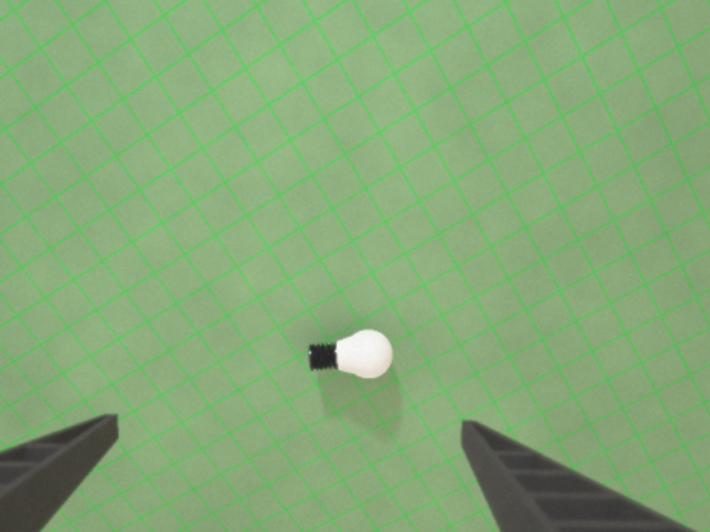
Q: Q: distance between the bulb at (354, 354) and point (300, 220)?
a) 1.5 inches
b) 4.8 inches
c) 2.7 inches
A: c
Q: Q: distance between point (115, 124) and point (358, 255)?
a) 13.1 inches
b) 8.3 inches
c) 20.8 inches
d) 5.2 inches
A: d
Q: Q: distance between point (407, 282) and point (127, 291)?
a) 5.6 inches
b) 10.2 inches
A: a
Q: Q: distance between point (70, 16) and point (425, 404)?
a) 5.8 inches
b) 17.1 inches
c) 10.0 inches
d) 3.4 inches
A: c
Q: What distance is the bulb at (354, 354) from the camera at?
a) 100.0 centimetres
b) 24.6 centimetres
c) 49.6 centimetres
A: b
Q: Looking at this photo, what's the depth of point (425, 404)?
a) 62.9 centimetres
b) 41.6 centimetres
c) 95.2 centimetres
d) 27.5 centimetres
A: d
